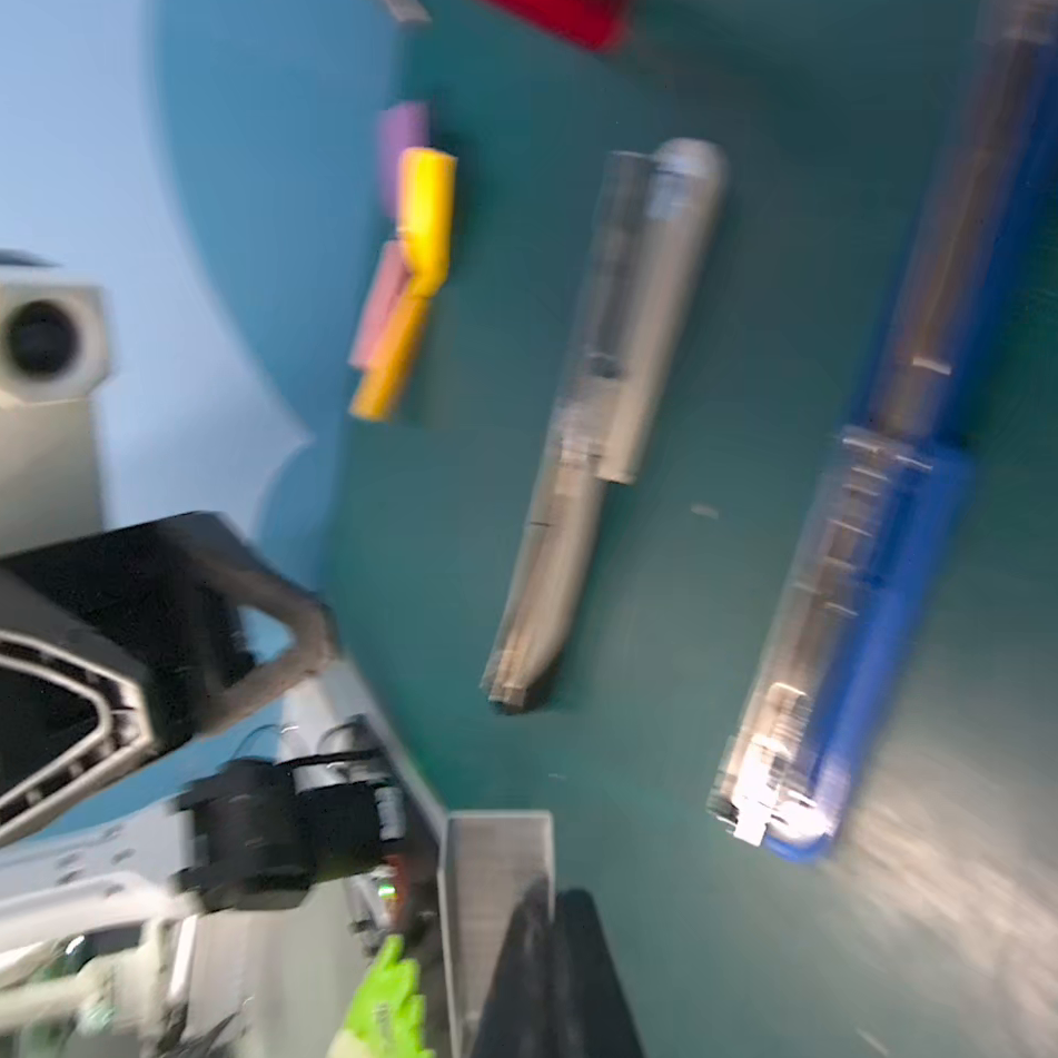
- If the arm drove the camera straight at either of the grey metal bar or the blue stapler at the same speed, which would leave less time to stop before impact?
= the blue stapler
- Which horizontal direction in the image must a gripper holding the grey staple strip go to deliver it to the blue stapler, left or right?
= right
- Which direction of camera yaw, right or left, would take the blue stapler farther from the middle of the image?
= left
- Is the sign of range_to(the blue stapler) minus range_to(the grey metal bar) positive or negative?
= negative
